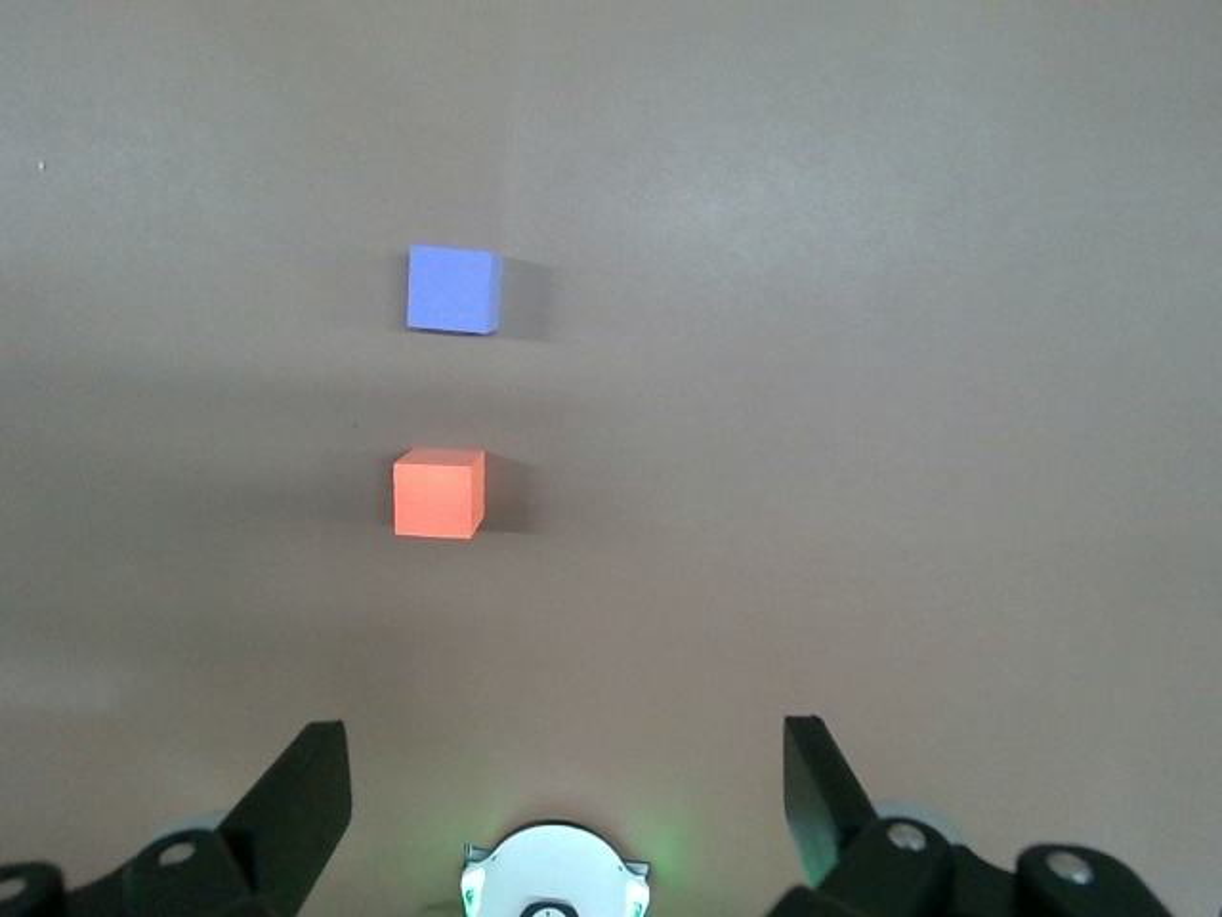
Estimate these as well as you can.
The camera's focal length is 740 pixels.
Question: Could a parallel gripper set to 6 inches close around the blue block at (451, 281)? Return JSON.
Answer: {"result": true}

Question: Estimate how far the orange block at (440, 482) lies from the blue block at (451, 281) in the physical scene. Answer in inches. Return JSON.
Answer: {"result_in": 6.1}

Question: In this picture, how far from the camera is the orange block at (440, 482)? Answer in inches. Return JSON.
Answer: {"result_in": 23.0}

